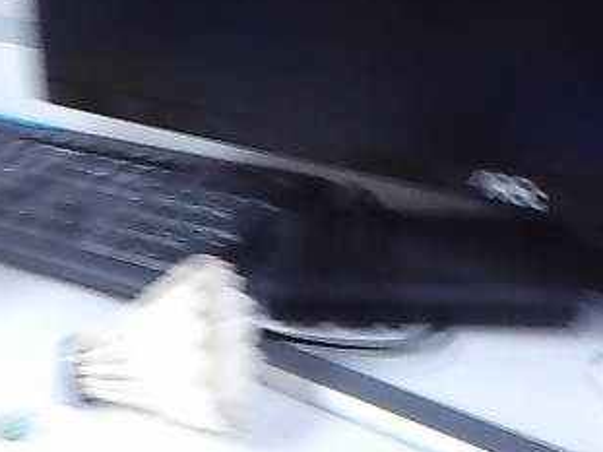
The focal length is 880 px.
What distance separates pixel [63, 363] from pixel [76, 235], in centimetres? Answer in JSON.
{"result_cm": 10}
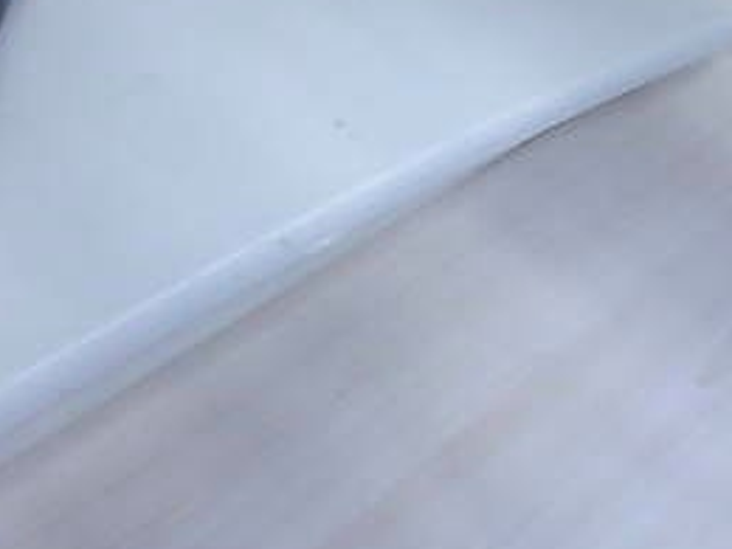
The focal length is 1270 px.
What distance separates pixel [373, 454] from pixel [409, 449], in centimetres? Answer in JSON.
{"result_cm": 1}
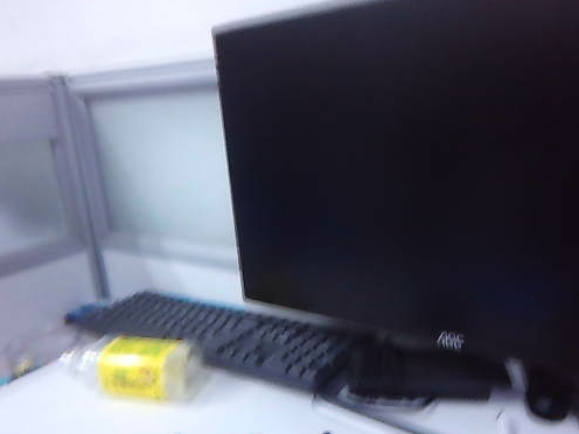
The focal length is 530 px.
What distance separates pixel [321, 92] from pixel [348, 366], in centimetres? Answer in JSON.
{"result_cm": 30}
